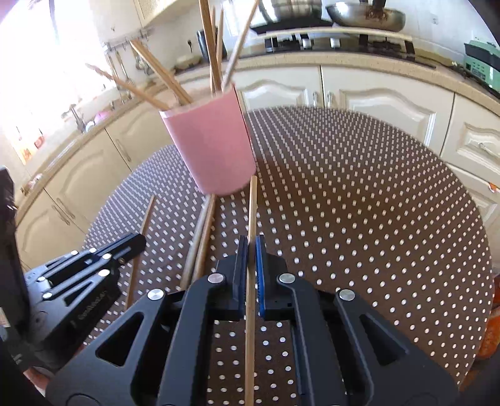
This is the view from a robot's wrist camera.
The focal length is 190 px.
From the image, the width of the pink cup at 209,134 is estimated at 8 centimetres.
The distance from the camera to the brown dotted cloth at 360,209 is 17 centimetres.
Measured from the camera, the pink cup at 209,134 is 17 centimetres away.
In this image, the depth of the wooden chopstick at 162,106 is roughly 18 centimetres.
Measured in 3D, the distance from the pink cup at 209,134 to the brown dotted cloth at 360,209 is 16 centimetres.
